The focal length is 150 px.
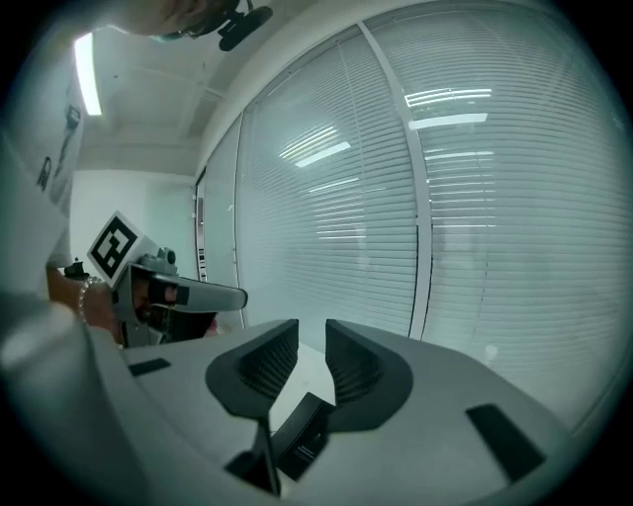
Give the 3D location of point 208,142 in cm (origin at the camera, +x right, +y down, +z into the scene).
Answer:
(-176.2, -173.7, 179.8)

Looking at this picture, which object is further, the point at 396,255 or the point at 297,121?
the point at 297,121

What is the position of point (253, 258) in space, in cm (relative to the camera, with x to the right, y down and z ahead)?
(-39.8, 5.6, 90.2)

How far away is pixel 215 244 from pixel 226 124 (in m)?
1.443

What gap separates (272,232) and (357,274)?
0.490 meters

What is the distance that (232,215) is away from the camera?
1.085 meters

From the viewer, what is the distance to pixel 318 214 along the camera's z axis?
1.884 ft

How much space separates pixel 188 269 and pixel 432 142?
3568 millimetres

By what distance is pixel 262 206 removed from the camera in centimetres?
81.0

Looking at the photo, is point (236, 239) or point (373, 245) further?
point (236, 239)

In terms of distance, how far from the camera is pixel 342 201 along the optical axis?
1.665 feet

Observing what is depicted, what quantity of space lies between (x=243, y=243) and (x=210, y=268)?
1.084 m

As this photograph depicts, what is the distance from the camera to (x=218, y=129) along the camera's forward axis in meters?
1.479

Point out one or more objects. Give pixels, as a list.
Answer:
- telephone (303, 435)

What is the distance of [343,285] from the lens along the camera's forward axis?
529 mm

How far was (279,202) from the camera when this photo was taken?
71.8 centimetres

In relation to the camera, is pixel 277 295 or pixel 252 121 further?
pixel 252 121

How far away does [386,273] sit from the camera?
43.6 centimetres
